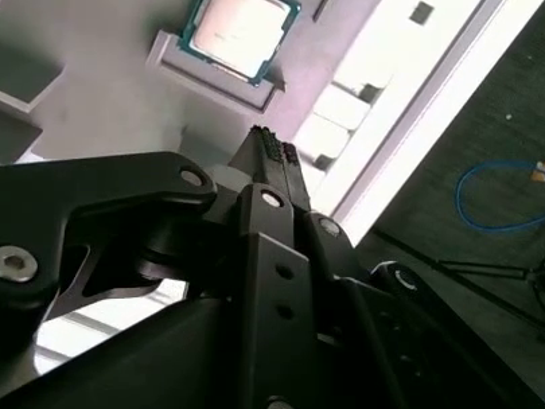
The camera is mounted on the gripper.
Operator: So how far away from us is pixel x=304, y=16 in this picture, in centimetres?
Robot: Approximately 21.5 cm
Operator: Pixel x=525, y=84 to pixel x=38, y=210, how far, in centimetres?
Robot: Approximately 120.6 cm
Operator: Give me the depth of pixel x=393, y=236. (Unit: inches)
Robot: Approximately 52.1 in
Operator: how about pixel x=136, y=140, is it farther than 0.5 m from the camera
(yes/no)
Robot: No
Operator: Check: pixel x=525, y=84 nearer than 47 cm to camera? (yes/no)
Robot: No
